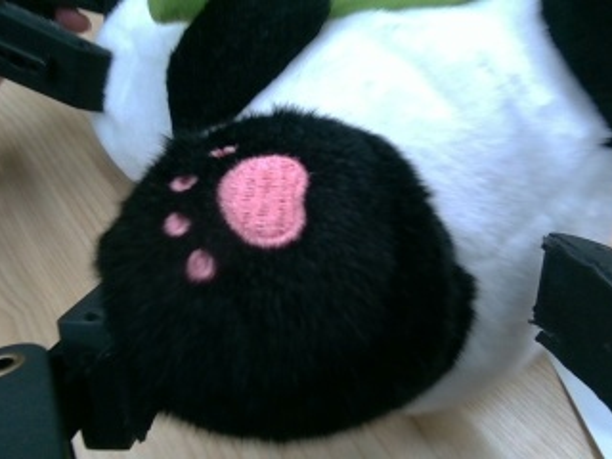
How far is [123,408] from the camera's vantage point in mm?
71

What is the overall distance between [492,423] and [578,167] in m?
0.090

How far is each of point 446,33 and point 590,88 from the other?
3.7cm

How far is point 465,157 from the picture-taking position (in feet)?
0.288

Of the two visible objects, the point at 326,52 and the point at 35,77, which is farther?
the point at 35,77

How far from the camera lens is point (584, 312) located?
74 millimetres

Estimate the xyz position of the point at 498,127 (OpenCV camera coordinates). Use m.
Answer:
(0.043, -0.023, 0.089)

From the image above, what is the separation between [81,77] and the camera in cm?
15.2

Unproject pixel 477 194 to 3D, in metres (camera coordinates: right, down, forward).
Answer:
(0.037, -0.008, 0.088)

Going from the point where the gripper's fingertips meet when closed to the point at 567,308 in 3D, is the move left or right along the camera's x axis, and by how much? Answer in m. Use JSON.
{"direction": "right", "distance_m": 0.035}

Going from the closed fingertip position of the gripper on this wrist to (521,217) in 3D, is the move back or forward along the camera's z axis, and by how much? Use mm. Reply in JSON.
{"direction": "back", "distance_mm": 19}

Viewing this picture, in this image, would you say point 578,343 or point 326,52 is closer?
point 578,343

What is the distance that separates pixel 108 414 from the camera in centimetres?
7.1

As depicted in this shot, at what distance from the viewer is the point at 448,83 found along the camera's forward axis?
0.091m

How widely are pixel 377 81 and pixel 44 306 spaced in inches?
7.30

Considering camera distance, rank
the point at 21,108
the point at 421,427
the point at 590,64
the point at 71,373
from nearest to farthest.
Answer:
the point at 71,373, the point at 590,64, the point at 421,427, the point at 21,108

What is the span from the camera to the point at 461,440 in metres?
0.135

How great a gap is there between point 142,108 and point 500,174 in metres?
0.123

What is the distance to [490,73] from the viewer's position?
0.298ft

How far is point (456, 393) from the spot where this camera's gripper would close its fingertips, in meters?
0.046

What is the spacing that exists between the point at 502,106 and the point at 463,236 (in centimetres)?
3.1

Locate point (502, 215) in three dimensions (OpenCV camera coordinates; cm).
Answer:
(4.4, -0.3, 9.1)

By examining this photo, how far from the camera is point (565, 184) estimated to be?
0.316ft

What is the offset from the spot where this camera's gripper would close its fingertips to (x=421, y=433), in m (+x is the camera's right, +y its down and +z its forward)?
(0.022, 0.063, 0.027)

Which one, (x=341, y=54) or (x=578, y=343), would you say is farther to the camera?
(x=341, y=54)

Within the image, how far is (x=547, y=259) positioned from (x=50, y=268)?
218 millimetres

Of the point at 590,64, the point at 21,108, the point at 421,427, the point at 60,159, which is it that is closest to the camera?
the point at 590,64
